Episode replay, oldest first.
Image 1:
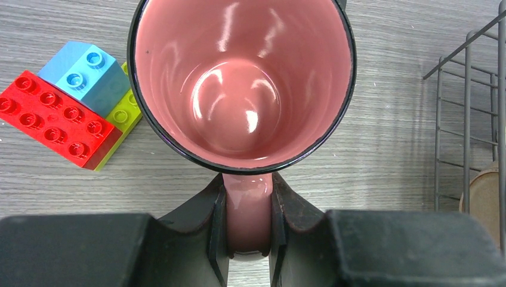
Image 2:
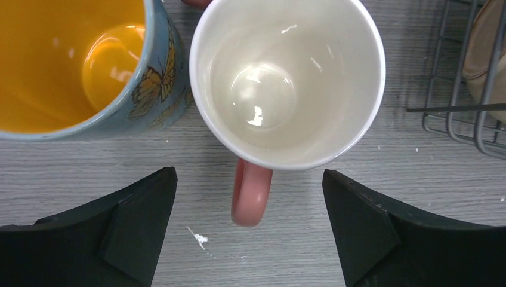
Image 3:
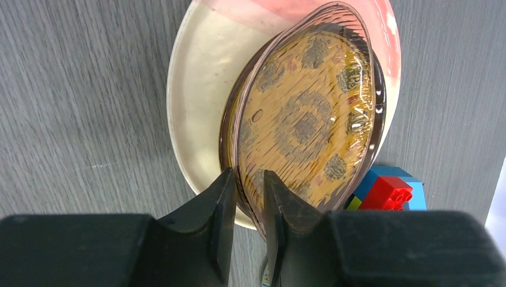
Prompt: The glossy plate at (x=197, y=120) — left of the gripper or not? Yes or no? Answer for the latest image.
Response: yes

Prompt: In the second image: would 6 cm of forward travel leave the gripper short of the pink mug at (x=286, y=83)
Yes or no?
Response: yes

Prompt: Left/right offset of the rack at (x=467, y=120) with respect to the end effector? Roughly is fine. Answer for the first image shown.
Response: 17 cm to the right, roughly.

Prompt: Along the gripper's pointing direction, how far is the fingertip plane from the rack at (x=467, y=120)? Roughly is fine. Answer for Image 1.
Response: Roughly 6 cm.

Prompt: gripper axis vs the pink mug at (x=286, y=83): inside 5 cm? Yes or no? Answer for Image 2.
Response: yes

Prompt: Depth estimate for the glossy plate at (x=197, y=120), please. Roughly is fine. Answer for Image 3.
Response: 15 cm or so.

